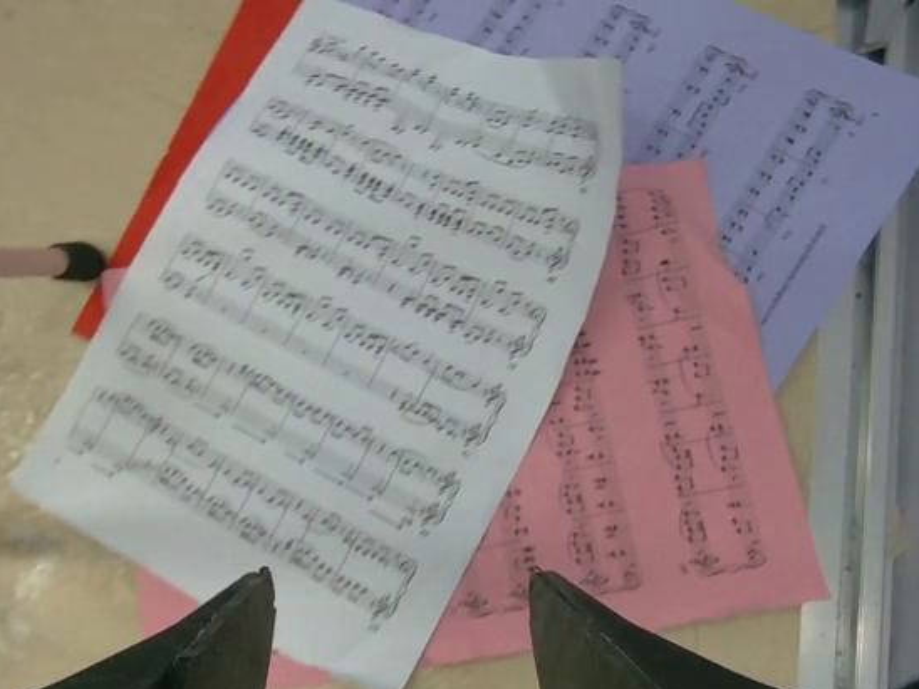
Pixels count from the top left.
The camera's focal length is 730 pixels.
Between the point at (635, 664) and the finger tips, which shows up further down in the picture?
In the picture, the point at (635, 664) appears further down.
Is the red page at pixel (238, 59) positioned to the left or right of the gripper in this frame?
For the red page at pixel (238, 59), it's left.
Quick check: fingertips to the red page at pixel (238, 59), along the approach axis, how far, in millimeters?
I'd say 318 mm.
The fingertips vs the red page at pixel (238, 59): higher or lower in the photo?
In the photo, the fingertips appear lower than the red page at pixel (238, 59).
